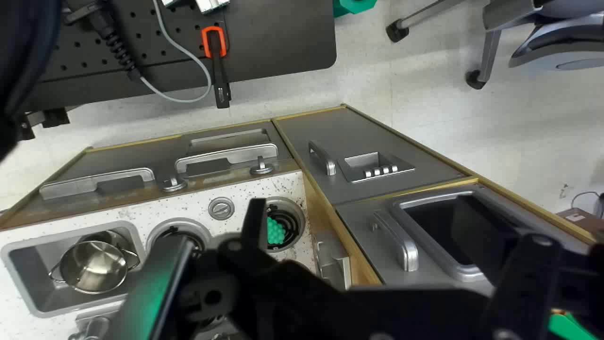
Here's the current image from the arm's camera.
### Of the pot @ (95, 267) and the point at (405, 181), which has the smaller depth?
Of the two, the pot @ (95, 267) and the point at (405, 181), the one nearest the camera is the point at (405, 181).

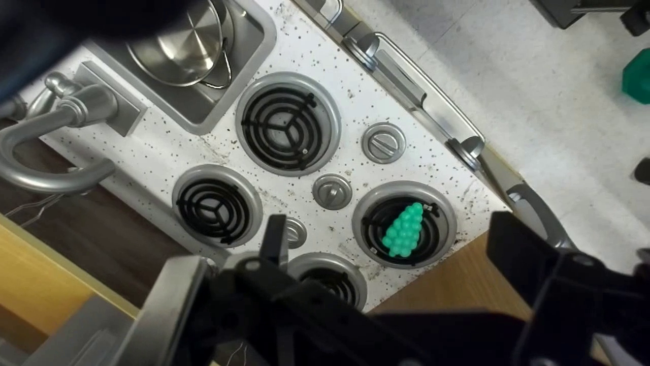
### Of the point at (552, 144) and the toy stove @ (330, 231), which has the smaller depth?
Of the two, the point at (552, 144) and the toy stove @ (330, 231), the one nearest the camera is the toy stove @ (330, 231).

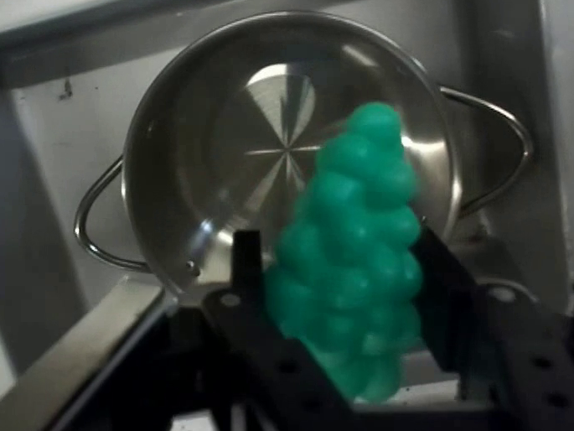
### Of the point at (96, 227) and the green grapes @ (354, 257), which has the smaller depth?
Of the two, the point at (96, 227) and the green grapes @ (354, 257), the one nearest the camera is the green grapes @ (354, 257).

